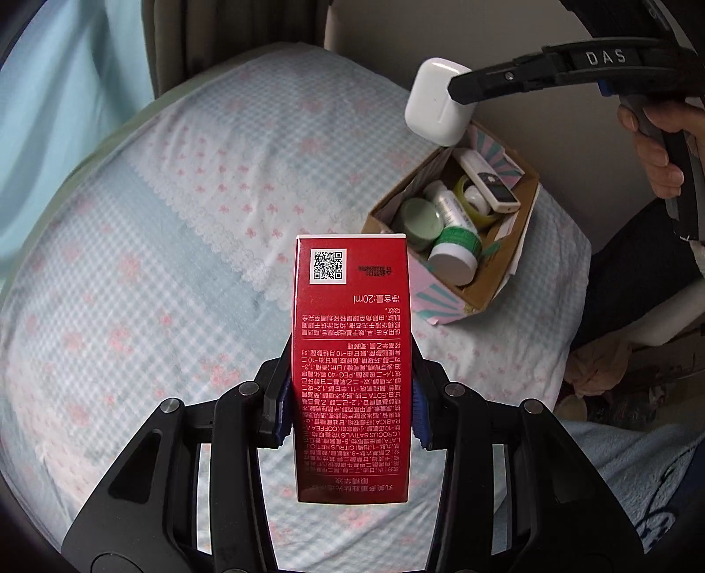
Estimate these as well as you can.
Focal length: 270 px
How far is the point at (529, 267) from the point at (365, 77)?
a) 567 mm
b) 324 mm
a
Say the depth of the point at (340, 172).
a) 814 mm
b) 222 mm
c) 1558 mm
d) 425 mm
d
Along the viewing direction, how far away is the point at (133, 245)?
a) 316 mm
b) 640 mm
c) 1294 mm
a
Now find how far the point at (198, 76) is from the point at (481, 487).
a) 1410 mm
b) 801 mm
b
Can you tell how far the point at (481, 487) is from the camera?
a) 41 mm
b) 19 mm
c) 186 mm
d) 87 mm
a
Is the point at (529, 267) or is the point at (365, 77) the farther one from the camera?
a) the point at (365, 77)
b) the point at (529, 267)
a
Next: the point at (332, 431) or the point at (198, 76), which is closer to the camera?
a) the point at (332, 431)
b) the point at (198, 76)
a
